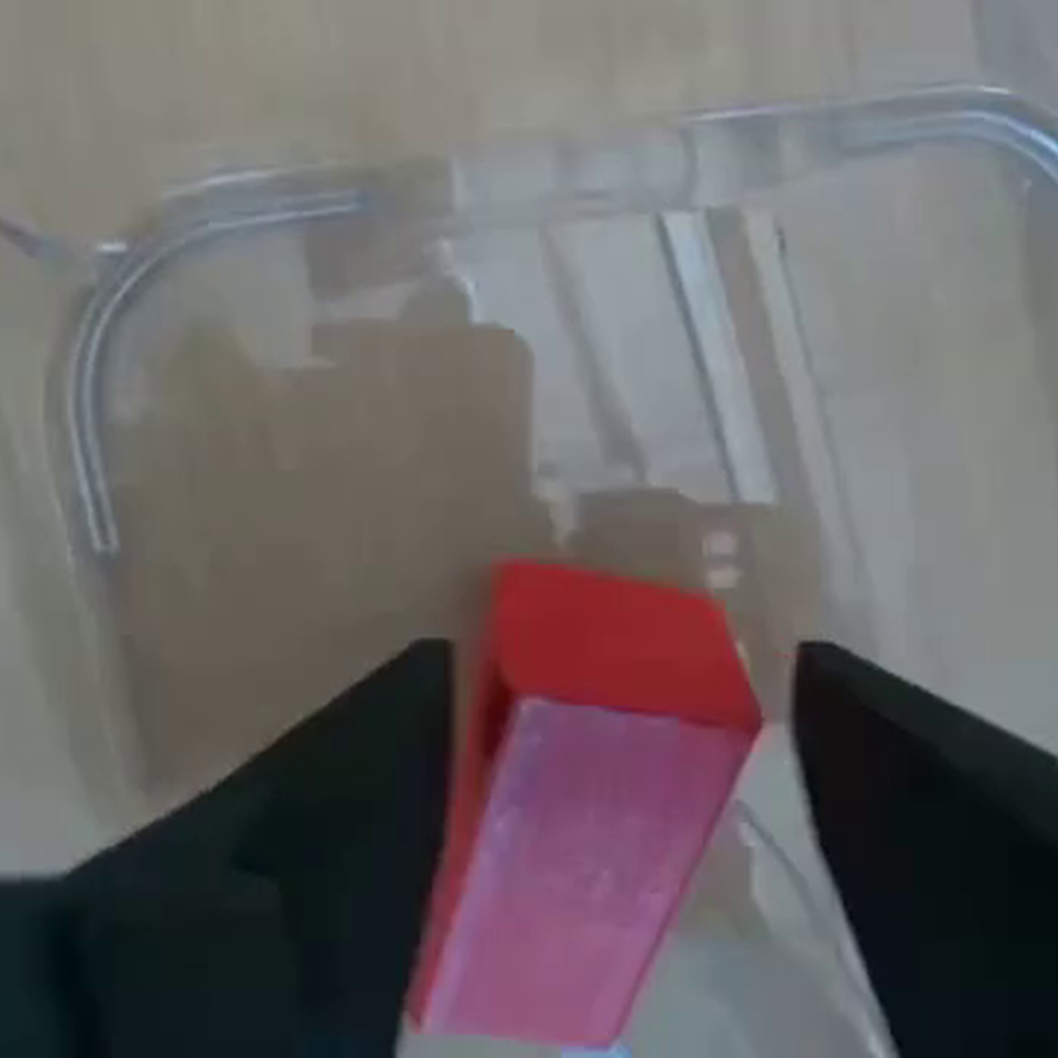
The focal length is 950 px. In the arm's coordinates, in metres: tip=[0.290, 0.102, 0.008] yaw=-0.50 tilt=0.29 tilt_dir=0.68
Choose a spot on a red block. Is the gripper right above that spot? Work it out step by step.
Red block: pixel (583, 780)
Where the gripper would land: (625, 680)
Offset right in the picture ≈ -0.006 m
Offset up in the picture ≈ -0.007 m
Picture right, in the arm's axes = (cos(yaw), sin(yaw)) = (cos(-0.50), sin(-0.50)) = (0.878, -0.479)
Picture up, in the arm's axes = (-sin(yaw), cos(yaw)) = (0.479, 0.878)
Move = offset right * picture right + offset up * picture up = -0.006 * (0.878, -0.479) + (-0.007) * (0.479, 0.878) = (-0.009, -0.003) m
New position = tip + move = (0.290, 0.102) + (-0.009, -0.003) = (0.281, 0.099) m
Length of the move = sqrt((-0.009)^2 + (-0.003)^2) = 0.009 m
Lined up (within 0.02 m)? 0.009 < 0.02, so yes
